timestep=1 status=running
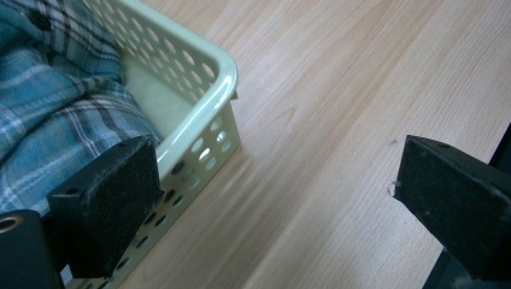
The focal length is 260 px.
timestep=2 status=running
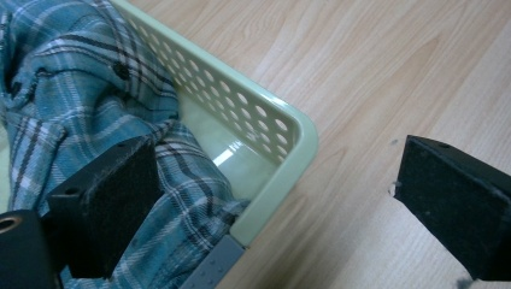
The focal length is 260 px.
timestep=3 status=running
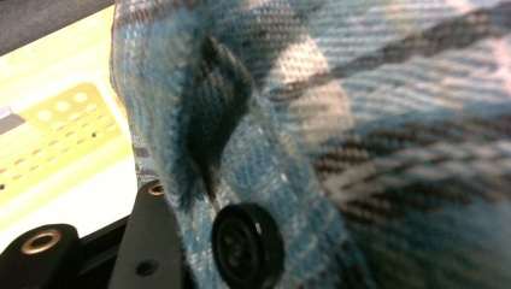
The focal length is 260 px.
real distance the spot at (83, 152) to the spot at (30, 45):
172 mm
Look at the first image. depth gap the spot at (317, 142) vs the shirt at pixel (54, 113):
55 mm
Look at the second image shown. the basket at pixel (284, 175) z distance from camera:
119 mm
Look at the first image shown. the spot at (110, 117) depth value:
146 mm
